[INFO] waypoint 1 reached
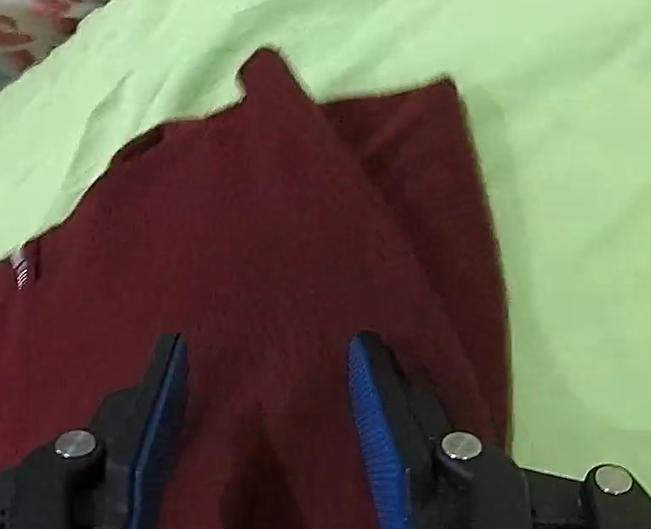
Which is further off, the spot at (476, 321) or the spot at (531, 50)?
The spot at (531, 50)
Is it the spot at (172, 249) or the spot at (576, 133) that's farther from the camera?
The spot at (172, 249)
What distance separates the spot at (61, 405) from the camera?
198 mm
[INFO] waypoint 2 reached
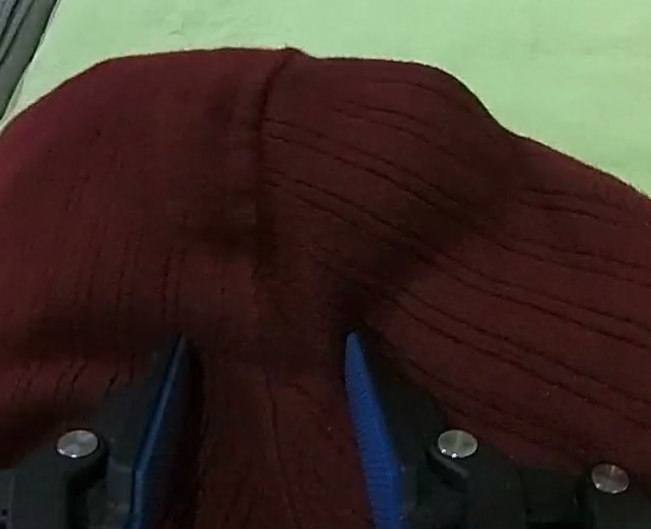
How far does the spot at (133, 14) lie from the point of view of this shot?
294 mm
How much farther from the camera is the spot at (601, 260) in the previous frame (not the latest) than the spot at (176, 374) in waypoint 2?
26 mm
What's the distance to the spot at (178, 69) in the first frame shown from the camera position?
251 mm
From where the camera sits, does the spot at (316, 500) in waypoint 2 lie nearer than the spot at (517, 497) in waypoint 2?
No
